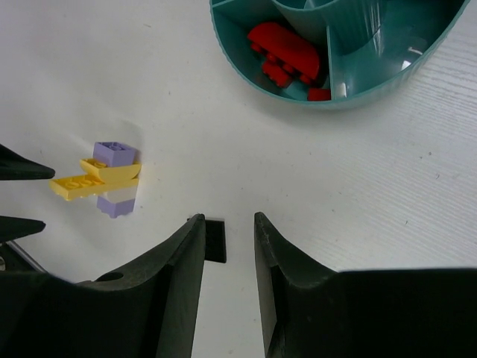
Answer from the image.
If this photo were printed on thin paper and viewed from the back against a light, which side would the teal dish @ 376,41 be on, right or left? Left
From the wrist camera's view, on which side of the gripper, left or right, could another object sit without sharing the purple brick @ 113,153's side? Right
